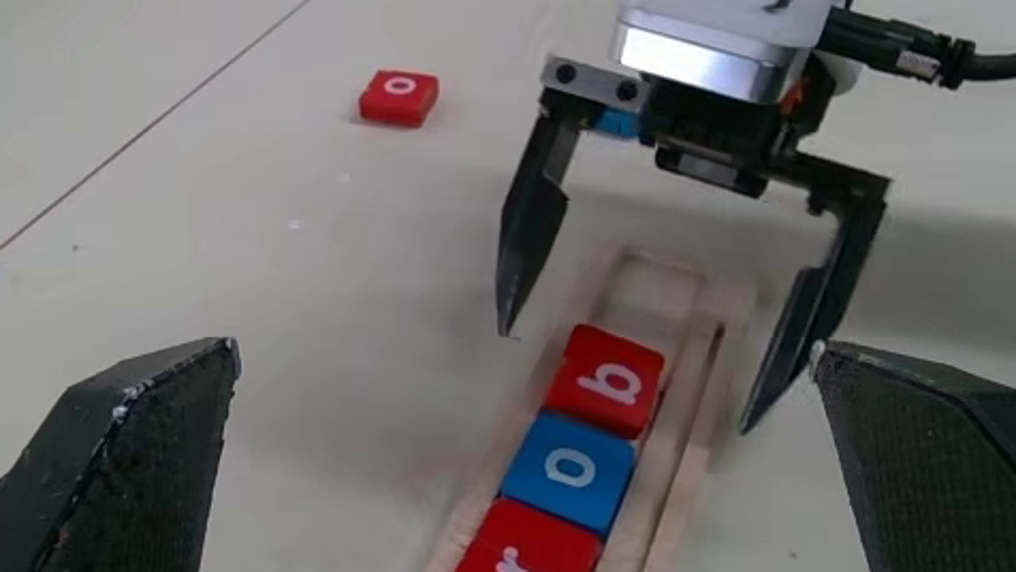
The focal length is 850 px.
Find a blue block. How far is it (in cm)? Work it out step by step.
Position in the image: (570, 468)
Opposite edges: (518, 449), (623, 491)
Size in pixels = √((623 − 518)² + (491 − 449)²) = 113 px
Real size ≈ 3.1 cm
Distance from the camera = focal length × real size / size in pixels = 850 × 3.1 / 113 = 23.3 cm
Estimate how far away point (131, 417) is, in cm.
7.2
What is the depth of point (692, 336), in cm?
27.8
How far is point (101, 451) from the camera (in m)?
0.068
